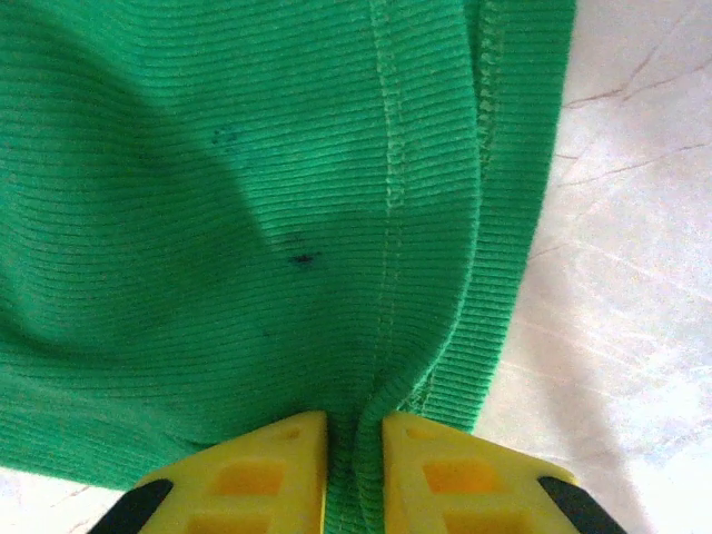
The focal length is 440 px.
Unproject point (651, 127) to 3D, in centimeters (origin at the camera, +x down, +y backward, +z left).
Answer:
(-2.6, -8.1, -5.7)

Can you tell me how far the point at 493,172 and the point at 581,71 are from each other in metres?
0.024

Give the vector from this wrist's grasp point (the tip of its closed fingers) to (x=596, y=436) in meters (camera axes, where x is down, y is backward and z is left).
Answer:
(0.003, -0.004, -0.055)

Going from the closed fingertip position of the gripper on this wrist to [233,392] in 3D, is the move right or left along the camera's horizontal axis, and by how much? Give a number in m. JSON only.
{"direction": "left", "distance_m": 0.024}

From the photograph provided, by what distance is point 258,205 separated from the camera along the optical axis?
0.083 metres

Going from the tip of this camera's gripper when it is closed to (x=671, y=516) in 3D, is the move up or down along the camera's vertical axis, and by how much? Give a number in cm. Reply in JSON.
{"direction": "down", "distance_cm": 2.4}

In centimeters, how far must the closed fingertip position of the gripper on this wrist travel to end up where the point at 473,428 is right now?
2.6

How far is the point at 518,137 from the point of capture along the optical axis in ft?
0.263

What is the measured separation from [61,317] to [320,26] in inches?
2.84

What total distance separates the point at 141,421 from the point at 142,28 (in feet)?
0.248

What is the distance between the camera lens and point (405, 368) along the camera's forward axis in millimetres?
87

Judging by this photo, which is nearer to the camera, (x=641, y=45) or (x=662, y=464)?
(x=641, y=45)

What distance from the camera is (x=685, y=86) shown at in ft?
0.260

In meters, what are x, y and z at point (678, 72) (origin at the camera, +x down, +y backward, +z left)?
(-0.036, -0.079, -0.060)

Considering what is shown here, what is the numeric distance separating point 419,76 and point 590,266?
0.050m

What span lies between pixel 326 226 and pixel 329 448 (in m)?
0.046

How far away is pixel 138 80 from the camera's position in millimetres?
79

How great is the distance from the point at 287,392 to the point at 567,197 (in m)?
0.067

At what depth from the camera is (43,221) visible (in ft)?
0.256

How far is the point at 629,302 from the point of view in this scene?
0.089 meters

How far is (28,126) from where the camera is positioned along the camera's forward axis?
0.244ft

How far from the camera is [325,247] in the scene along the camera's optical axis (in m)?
0.084

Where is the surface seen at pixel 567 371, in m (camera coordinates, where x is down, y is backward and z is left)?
(0.022, -0.093, -0.047)
